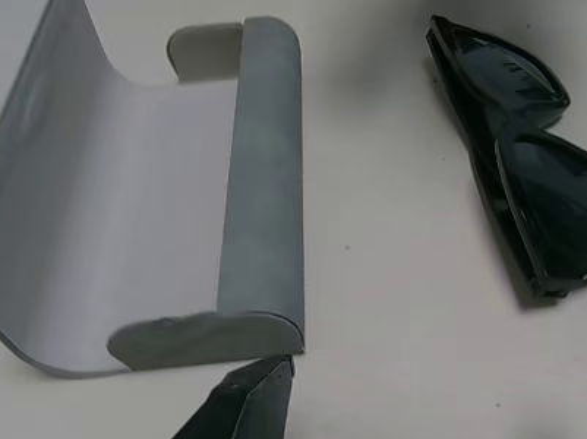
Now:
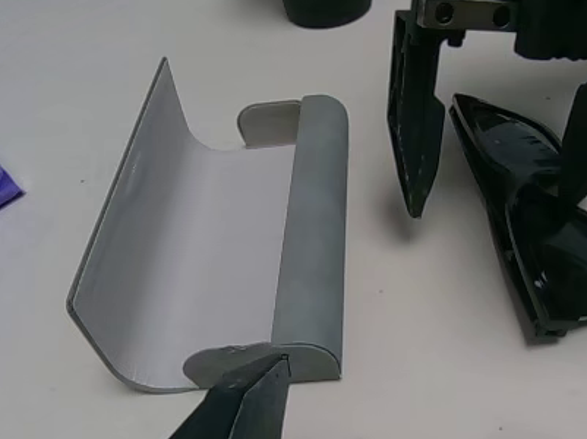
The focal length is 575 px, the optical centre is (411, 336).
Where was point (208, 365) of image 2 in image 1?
[139, 341]
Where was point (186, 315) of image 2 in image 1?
[111, 281]
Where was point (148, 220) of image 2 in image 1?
[56, 165]
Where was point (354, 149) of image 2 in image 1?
[308, 84]
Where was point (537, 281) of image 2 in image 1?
[536, 238]
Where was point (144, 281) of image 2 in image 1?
[54, 241]
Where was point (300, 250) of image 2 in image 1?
[249, 199]
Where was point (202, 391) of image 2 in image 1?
[135, 373]
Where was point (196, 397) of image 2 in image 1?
[127, 381]
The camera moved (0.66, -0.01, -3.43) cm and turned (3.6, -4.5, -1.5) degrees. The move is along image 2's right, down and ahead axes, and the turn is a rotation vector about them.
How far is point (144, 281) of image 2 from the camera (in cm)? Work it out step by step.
Same point in image 1: (54, 241)
Lens distortion: small
With the camera's turn undone = (54, 241) rotated by (-3.6, 4.5, 1.5) degrees = (118, 273)
Shift in x = 118 - 144 = -26 px
Pixels from centre = 118 - 411 = -293 px
Depth = (focal length × move right - pixels from centre × move ahead) / shift = (575 × 0.66 - (-293) × (-3.43)) / (-26) = (379.5 - 1004.99) / (-26) = -625.49 / (-26) = 24.1 cm
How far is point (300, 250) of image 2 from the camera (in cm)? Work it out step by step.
Same point in image 1: (249, 199)
Lens distortion: small
With the camera's turn undone = (249, 199) rotated by (-3.6, 4.5, 1.5) degrees = (302, 235)
Shift in y = 235 - 250 = -15 px
Pixels from centre = 235 - 336 = -101 px
Depth = (focal length × move down - pixels from centre × move ahead) / shift = (575 × (-0.01) - (-101) × (-3.43)) / (-15) = (-5.75 - 346.43) / (-15) = -352.18 / (-15) = 23.5 cm
